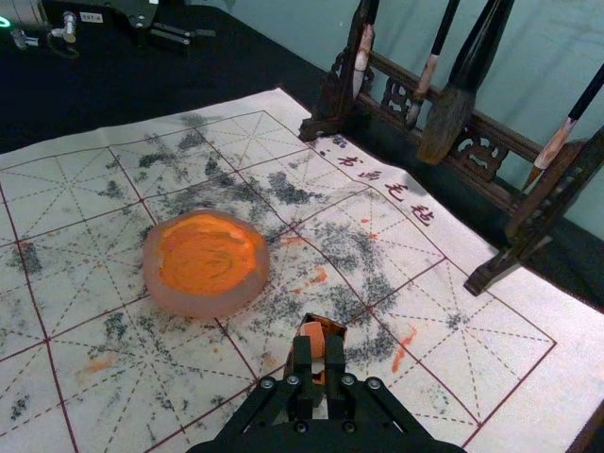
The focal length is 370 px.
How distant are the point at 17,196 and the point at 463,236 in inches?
15.89

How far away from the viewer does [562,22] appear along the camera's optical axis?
33.6cm

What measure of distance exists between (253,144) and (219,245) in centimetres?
17.0

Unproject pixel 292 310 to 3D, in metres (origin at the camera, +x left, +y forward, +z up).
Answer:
(0.005, 0.271, -0.061)

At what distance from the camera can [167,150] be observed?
400 millimetres

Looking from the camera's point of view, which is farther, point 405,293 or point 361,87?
point 361,87

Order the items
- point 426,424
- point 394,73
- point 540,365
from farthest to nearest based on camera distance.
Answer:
point 394,73 → point 540,365 → point 426,424

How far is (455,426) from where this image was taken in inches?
8.82

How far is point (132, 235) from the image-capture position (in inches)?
12.14

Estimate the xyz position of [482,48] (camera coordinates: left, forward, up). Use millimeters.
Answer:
(-130, 262, 127)

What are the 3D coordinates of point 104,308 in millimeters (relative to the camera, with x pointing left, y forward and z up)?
(137, 259, -57)

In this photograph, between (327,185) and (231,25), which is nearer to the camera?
(327,185)

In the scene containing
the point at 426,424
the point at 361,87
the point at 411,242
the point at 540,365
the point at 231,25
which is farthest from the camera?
the point at 231,25

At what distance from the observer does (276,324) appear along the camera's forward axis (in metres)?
0.262

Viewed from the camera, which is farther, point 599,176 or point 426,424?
point 599,176

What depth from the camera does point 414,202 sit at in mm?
369

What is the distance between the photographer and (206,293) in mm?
259

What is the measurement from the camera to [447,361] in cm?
25.4

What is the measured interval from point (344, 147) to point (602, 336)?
29.7 centimetres

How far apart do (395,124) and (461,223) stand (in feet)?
0.387

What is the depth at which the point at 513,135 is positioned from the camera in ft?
0.923

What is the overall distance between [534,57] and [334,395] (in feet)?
1.282

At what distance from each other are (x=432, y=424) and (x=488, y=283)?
0.401 ft
